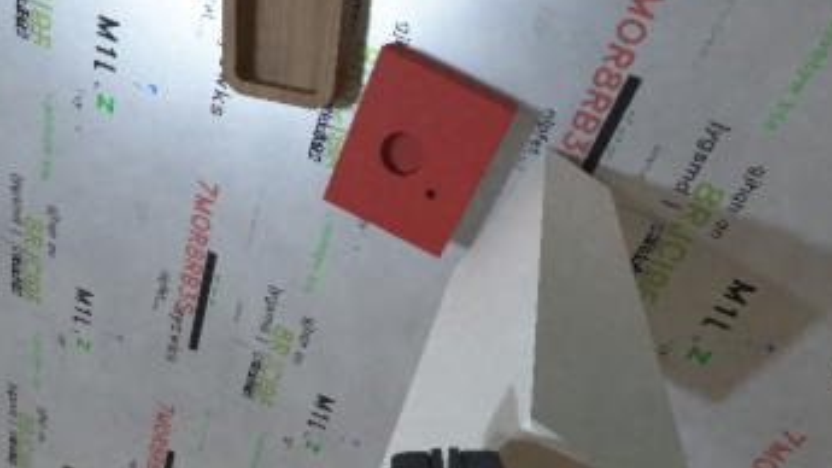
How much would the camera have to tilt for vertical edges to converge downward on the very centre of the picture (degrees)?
24
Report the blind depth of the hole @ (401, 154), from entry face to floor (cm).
0.7
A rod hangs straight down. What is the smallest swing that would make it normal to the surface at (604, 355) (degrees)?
90
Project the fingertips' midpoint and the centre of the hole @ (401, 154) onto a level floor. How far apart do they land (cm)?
4.9
